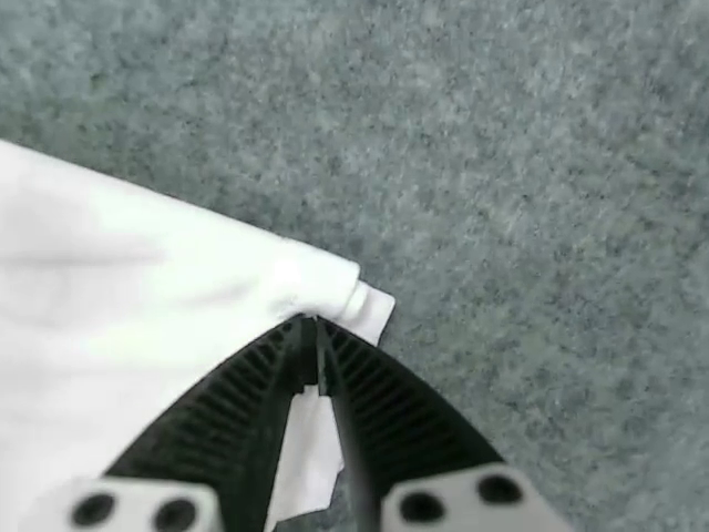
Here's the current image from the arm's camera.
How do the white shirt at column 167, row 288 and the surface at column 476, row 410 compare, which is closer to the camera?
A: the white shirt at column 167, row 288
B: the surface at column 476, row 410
A
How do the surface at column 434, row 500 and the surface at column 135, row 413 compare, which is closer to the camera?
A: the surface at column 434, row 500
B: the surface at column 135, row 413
A
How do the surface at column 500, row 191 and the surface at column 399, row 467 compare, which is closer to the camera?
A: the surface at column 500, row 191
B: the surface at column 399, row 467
B
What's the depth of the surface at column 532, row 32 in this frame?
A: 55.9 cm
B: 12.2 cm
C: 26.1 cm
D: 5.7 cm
B
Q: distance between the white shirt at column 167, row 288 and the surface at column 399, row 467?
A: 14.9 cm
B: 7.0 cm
B
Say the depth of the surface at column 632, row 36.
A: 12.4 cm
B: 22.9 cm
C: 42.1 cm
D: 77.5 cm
A
